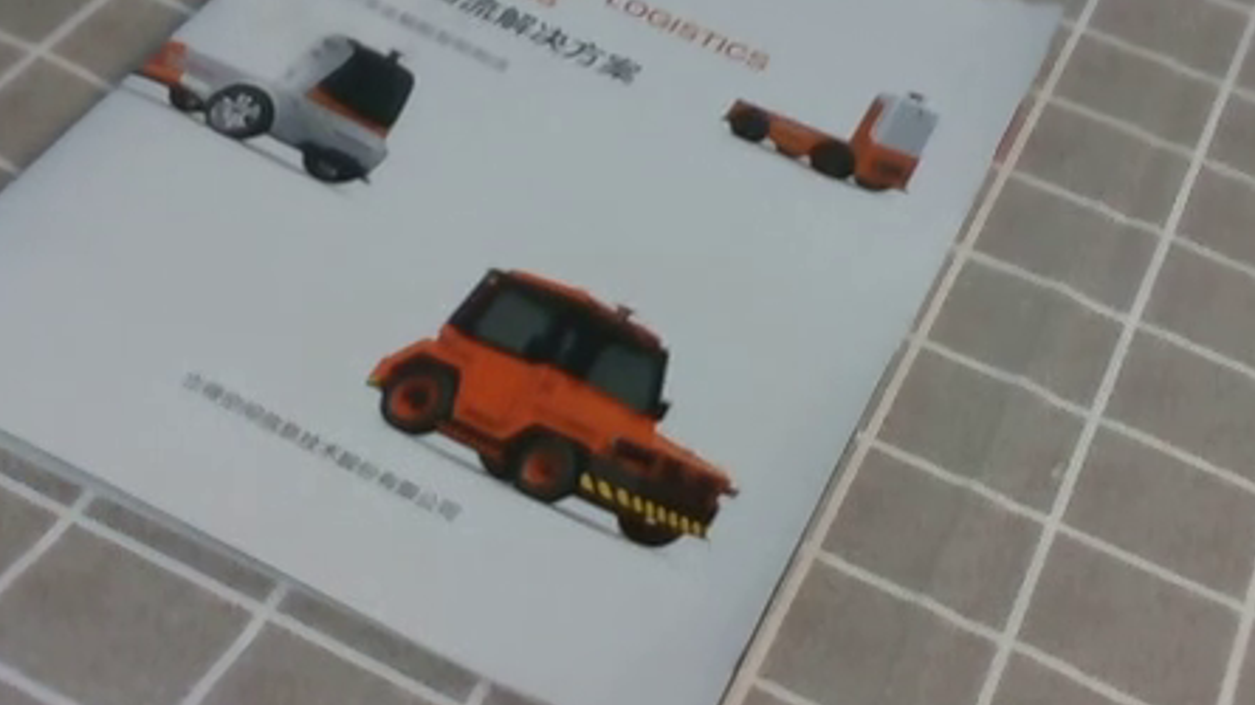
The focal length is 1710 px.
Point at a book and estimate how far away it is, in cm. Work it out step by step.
Location: (480, 207)
Endpoints: (153, 50), (876, 394)
Size in the image = sqrt((876 - 153)^2 + (394 - 50)^2) = 801 px
Real size: about 21.6 cm
Depth = focal length * real size / size in the image = 1710 * 21.6 / 801 = 46.1 cm
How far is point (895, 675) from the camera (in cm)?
38.2
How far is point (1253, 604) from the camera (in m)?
0.410
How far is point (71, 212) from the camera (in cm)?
42.7
